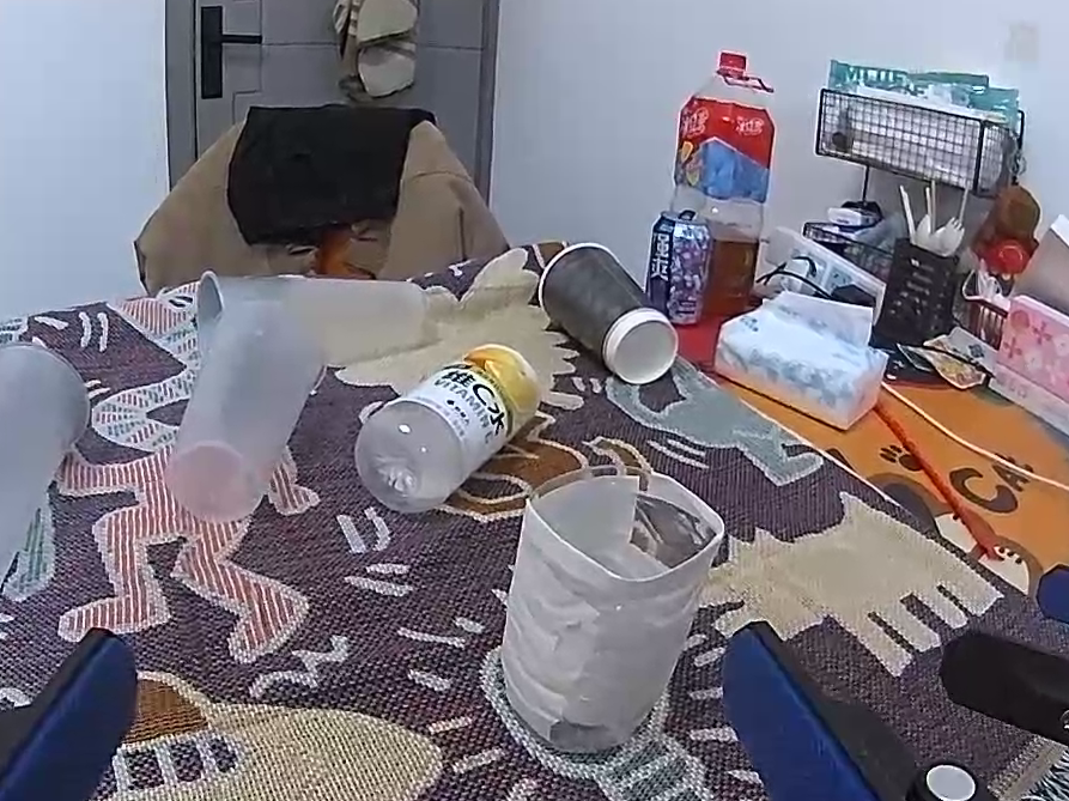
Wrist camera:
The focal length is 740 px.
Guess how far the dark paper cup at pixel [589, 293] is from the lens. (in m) 0.618 m
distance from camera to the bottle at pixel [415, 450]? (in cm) 40.5 cm
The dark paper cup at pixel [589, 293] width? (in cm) 7.1 cm
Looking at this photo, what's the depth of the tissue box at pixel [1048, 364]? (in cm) 57.6 cm
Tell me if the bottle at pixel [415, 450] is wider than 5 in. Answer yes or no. No
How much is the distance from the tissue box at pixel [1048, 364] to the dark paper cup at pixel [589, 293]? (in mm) 529 mm
